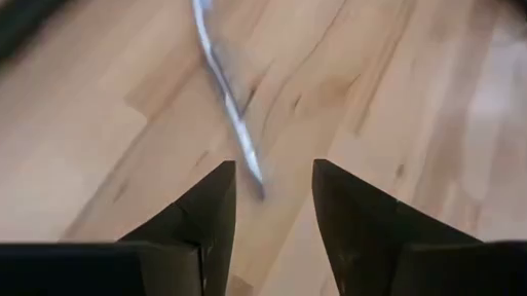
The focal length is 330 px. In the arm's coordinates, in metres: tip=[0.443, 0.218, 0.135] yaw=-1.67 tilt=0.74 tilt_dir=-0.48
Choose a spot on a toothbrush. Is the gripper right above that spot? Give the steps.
Toothbrush: pixel (223, 80)
Spot straight below the gripper: (199, 202)
Offset right in the image ≈ 0.014 m
Offset up in the image ≈ 0.092 m
Image right, in the arm's axes = (cos(yaw), sin(yaw)) = (cos(-1.67), sin(-1.67)) = (-0.099, -0.995)
Image up, in the arm's axes = (-sin(yaw), cos(yaw)) = (0.995, -0.099)
Move = offset right · image right + offset up · image up = 0.014 · (-0.099, -0.995) + 0.092 · (0.995, -0.099) = (0.090, -0.023) m
Target = tip + move = (0.443, 0.218) + (0.090, -0.023) = (0.533, 0.195) m
Length of the move = √(0.090² + (-0.023)²) = 0.093 m
Lined up (within 0.02 m)? 0.093 ≥ 0.02, so no
